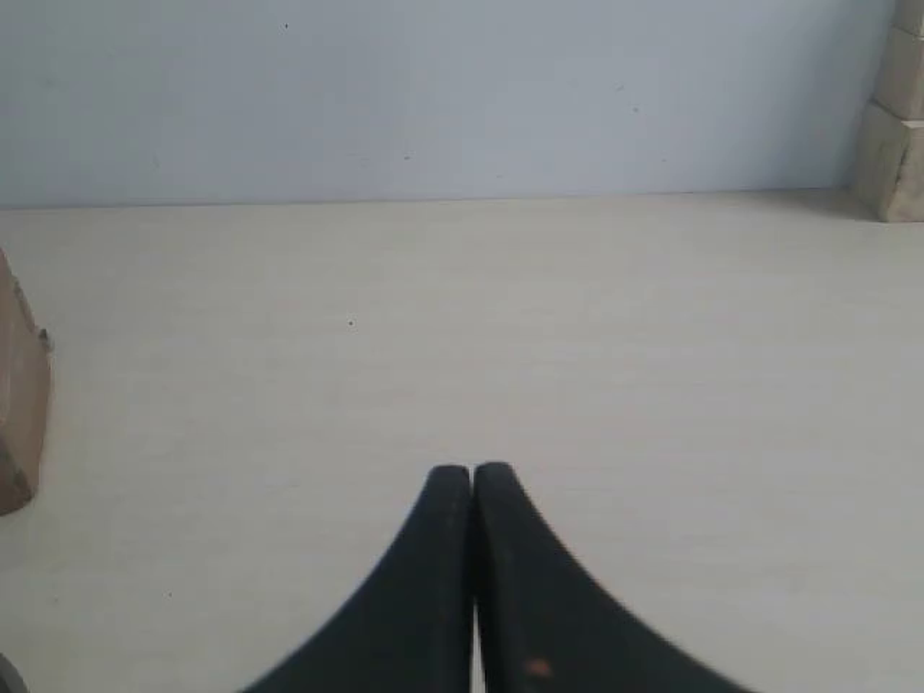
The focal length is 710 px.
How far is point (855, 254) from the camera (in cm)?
56.7
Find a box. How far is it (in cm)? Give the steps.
Position in the image: (890, 152)
Opposite edges: (888, 113), (888, 220)
Size in the image = 220 − 113 = 107 px
Physical size ≈ 8.6 cm
Distance from the camera = focal length × physical size / size in the image = 710 × 8.6 / 107 = 57.1 cm
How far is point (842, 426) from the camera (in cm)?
39.8
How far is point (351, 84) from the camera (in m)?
0.63
